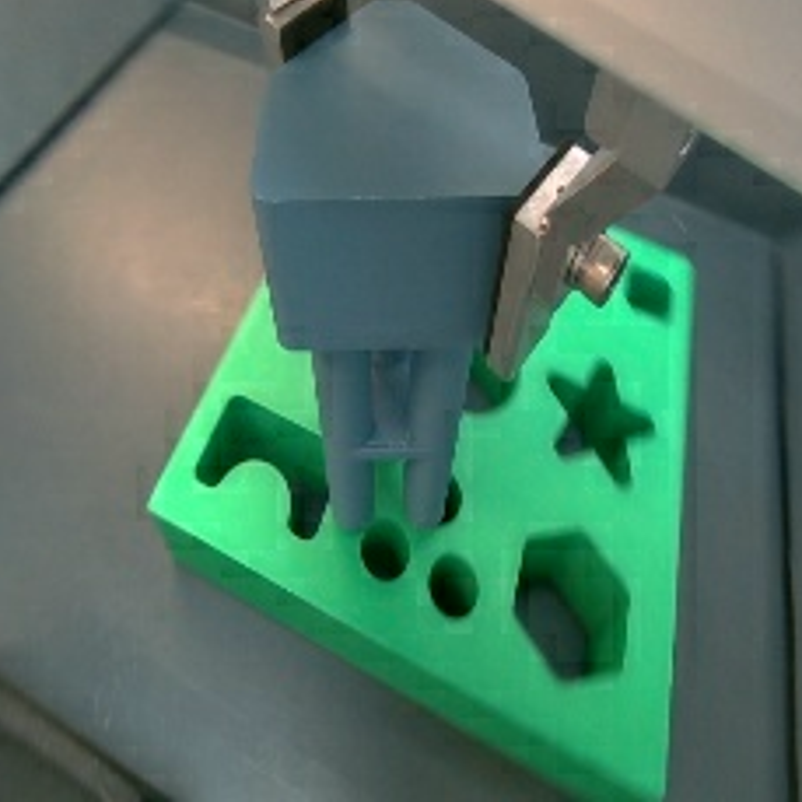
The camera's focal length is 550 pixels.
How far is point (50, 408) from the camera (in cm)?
31.6
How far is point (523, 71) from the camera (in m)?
0.427
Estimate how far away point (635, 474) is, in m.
0.266
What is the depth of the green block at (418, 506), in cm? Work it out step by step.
Real span ≈ 24.2 cm
Opposite edges: (156, 492), (677, 521)
Apparent span = √((677 − 156)² + (521 − 492)²) = 522 px
Depth = focal length × real span ÷ apparent span = 550 × 24.2 ÷ 522 = 25.5 cm
